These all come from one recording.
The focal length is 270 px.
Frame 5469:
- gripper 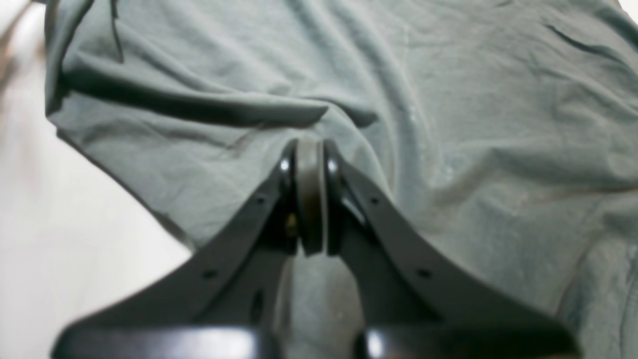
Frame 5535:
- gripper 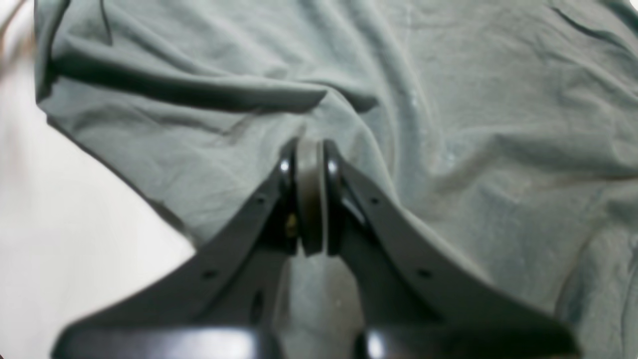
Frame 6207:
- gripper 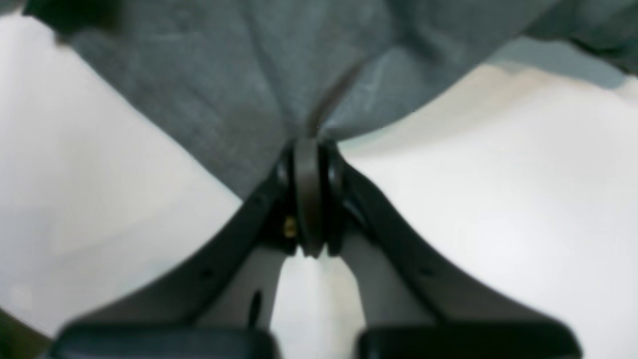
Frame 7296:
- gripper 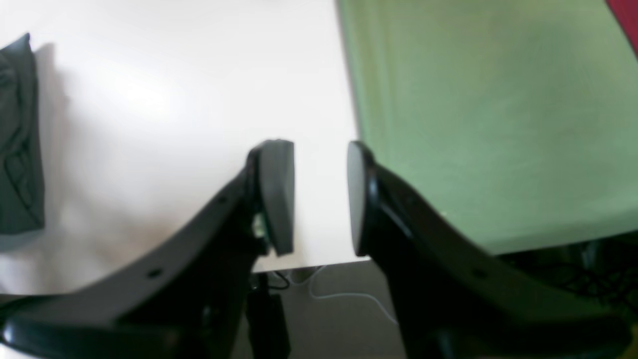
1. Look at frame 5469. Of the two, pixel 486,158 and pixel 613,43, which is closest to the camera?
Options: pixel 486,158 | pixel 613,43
pixel 486,158
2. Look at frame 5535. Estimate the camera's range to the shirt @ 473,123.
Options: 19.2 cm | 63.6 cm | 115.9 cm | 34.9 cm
19.2 cm
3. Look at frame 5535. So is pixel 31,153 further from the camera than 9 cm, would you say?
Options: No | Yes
Yes
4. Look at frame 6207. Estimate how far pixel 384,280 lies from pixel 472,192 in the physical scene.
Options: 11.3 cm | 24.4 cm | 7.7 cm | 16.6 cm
7.7 cm
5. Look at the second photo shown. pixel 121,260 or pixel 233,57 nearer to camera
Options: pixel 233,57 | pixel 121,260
pixel 121,260
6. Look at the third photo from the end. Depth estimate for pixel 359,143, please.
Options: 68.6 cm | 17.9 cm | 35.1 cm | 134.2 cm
17.9 cm
